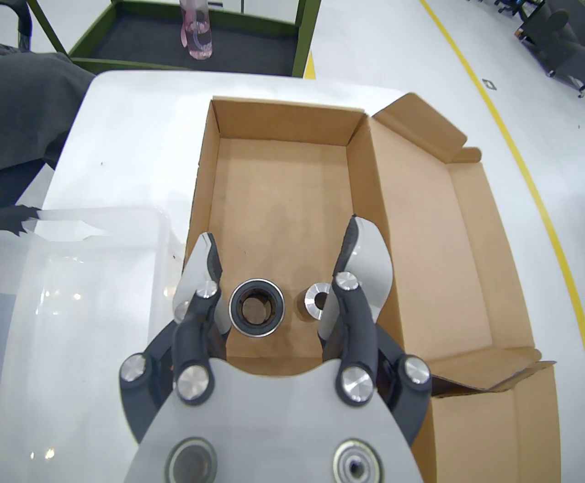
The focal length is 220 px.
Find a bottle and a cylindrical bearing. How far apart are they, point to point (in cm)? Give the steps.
Bottle: pixel (195, 30), depth ≈ 59.8 cm
Cylindrical bearing: pixel (257, 302), depth ≈ 25.5 cm
Difference in the image plane ≈ 70.9 cm
Depth difference = 59.8 − 25.5 = 34.3 cm
Straight-line distance = √(difference in the image plane² + depth difference²) = √(70.9² + 34.3²) = 78.8 cm
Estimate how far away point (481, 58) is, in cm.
171.2
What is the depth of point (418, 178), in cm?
31.0
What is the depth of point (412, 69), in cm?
146.6
